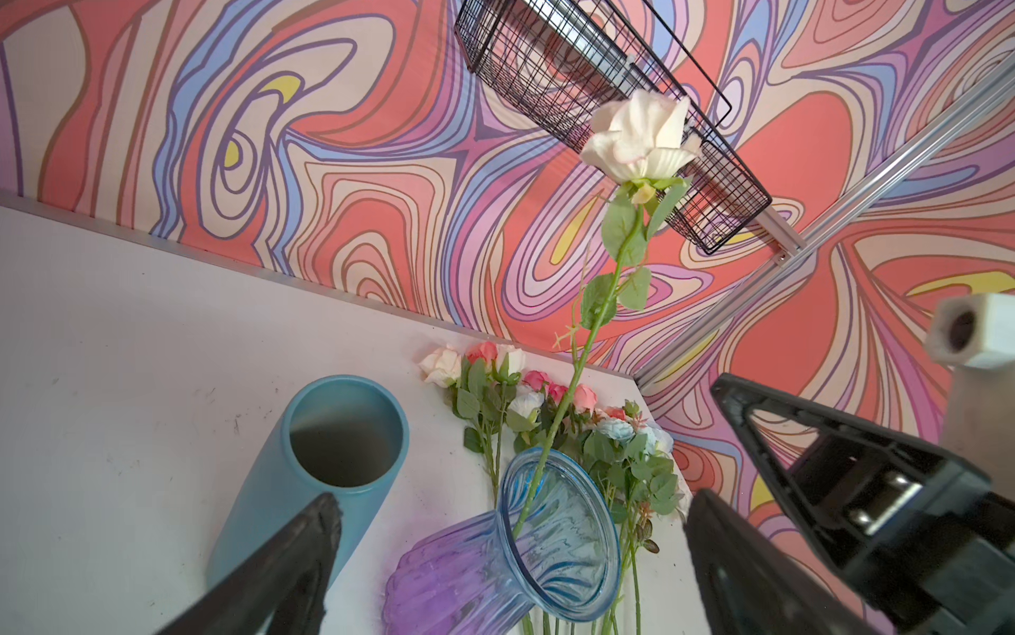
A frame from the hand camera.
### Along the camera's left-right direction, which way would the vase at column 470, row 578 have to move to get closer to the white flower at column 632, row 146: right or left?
right

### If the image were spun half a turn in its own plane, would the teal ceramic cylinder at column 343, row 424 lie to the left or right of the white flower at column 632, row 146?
right

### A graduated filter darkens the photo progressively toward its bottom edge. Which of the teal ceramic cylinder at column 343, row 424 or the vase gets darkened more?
the vase

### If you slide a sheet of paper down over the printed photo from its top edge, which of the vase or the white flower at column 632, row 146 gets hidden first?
the white flower

